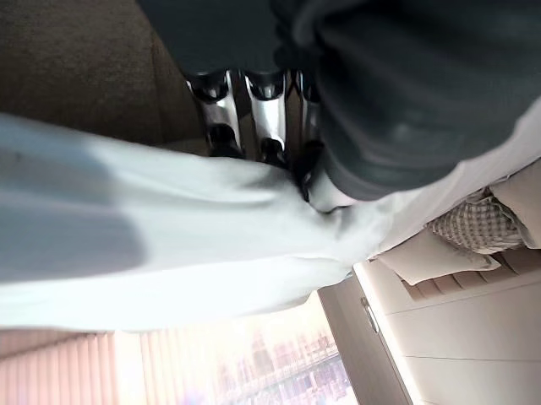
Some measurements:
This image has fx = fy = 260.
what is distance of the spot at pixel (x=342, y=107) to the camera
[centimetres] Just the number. 8.7
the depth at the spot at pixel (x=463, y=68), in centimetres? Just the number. 8.8
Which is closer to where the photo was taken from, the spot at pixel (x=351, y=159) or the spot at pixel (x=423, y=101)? spot at pixel (x=423, y=101)
